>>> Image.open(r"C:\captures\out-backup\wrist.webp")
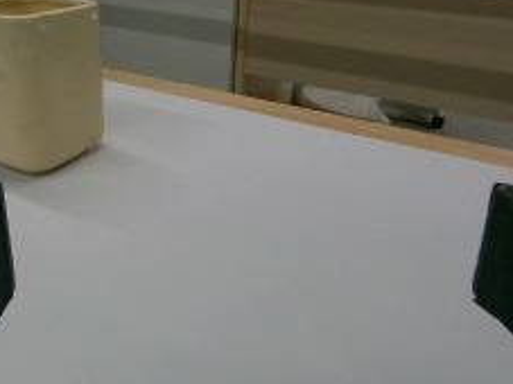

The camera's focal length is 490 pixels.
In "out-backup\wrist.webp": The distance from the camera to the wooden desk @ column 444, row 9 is 130 centimeters.
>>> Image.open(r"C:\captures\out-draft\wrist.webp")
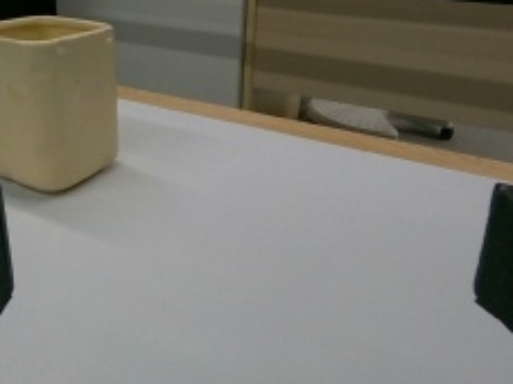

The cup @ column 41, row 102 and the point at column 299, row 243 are 18 centimeters apart.
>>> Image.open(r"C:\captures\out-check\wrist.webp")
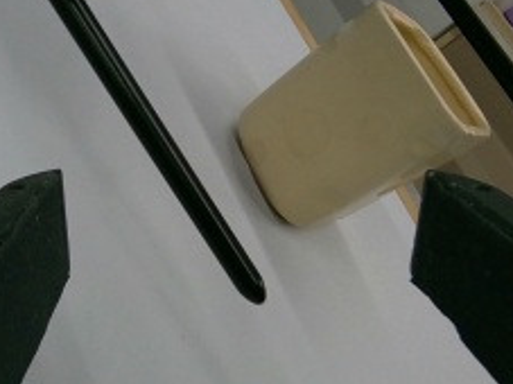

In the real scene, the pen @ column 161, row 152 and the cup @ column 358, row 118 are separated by 15 centimeters, point to point.
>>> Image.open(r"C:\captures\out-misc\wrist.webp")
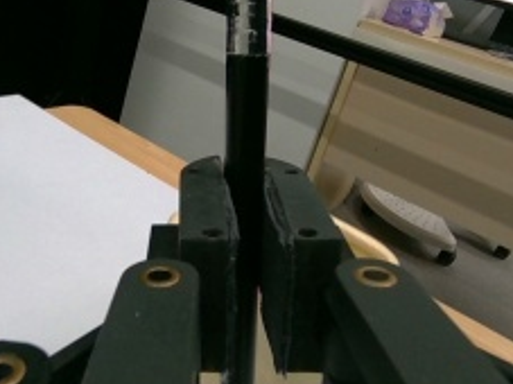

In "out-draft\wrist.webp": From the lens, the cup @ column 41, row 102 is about 30 centimeters away.
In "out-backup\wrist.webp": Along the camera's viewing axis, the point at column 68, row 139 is 33 centimeters out.
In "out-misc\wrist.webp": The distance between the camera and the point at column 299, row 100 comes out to 146 centimeters.
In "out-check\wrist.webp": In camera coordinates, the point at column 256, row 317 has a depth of 23 centimeters.
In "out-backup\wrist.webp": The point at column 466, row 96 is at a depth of 139 centimeters.
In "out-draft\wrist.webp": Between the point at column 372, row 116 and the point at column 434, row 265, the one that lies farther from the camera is the point at column 372, row 116.
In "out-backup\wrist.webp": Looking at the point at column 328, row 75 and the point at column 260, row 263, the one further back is the point at column 328, row 75.
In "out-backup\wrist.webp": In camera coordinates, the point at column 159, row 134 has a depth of 41 centimeters.
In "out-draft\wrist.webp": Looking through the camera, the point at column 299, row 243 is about 31 centimeters away.
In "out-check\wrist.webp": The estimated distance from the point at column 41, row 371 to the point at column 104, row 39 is 10 centimeters.
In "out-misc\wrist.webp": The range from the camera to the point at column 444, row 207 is 140 centimeters.
